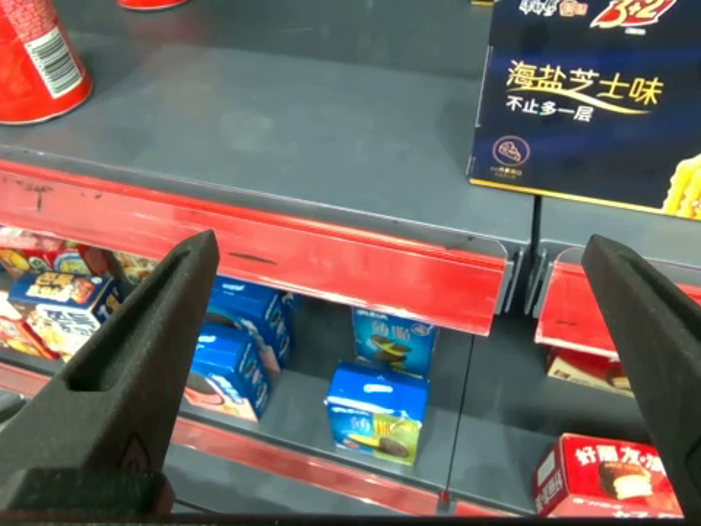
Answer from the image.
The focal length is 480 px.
Q1. How much extra distance from the camera does pixel <637, 233> have compared with pixel <681, 352> (centimetres)?
A1. 12.9 centimetres

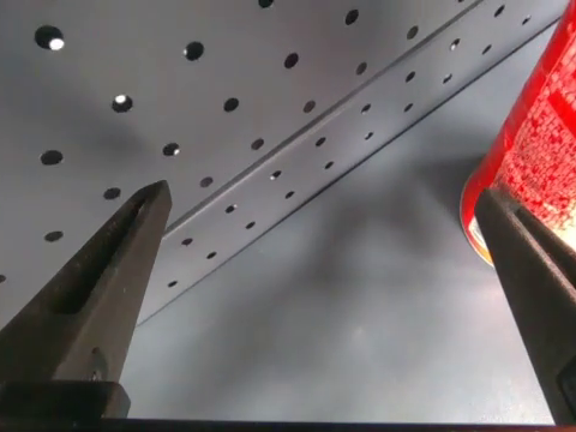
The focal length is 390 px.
Q2. How much extra distance from the camera does pixel <323, 359> have compared with pixel <79, 357> (centimetres)?
A2. 10.2 centimetres

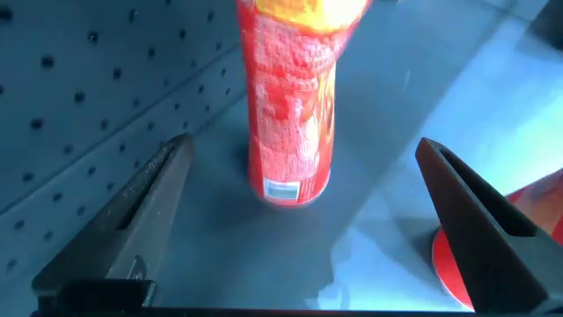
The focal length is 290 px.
Q3. How much extra distance from the camera does pixel <518, 122> have compared with pixel <245, 210> (centimetres)?
A3. 6.7 centimetres

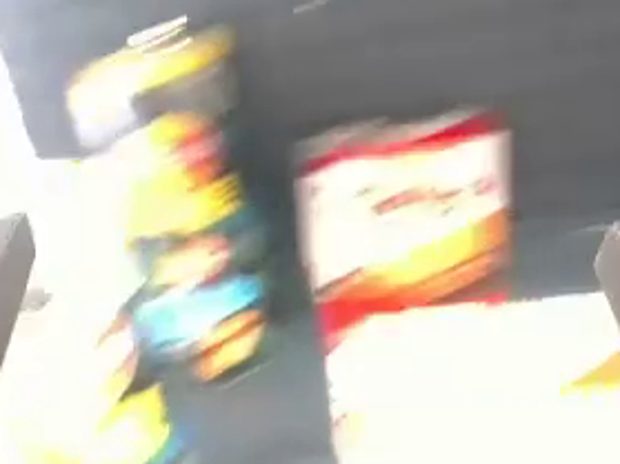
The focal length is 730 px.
Q4. How much extra distance from the camera does pixel <272, 336> have compared with pixel <410, 185> (centimetres)?
A4. 8.1 centimetres

